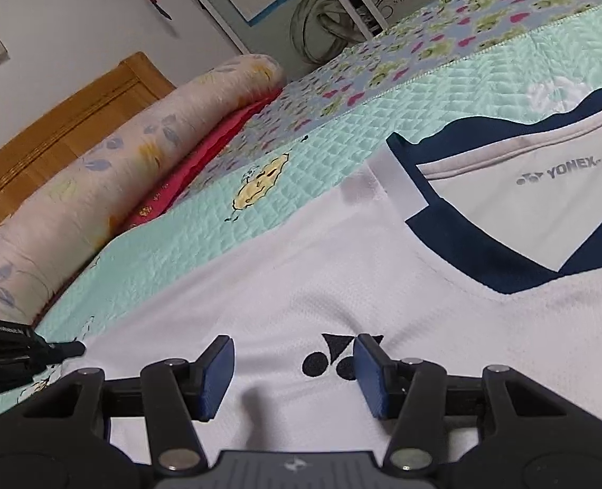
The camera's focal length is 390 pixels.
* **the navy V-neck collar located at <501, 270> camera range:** 13.1cm
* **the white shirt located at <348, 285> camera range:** 18.4cm
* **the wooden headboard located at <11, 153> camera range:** 102.2cm
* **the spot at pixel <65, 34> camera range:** 137.5cm
